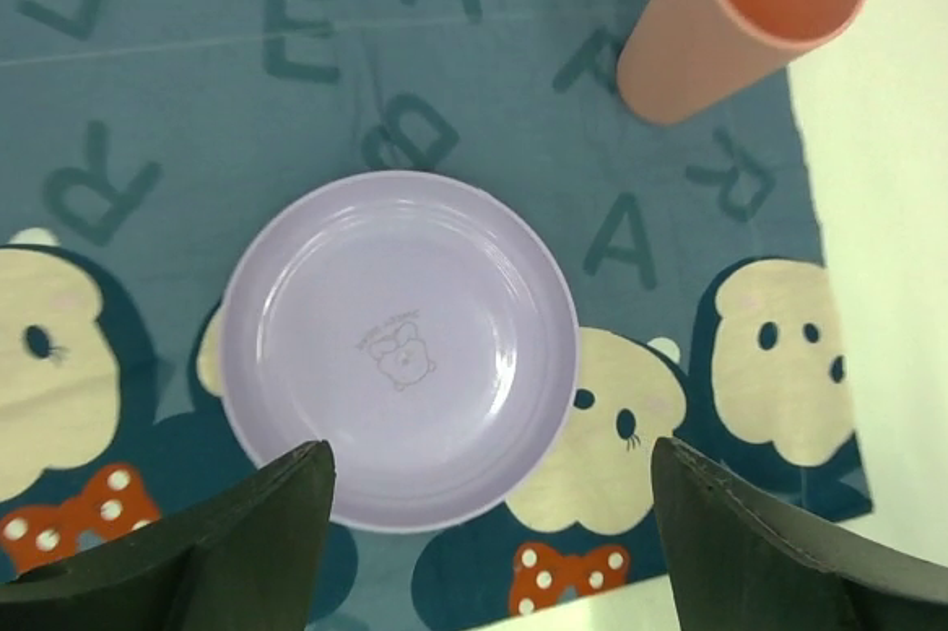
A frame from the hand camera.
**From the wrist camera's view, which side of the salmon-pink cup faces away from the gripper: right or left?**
right

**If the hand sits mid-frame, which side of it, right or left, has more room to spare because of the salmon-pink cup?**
left

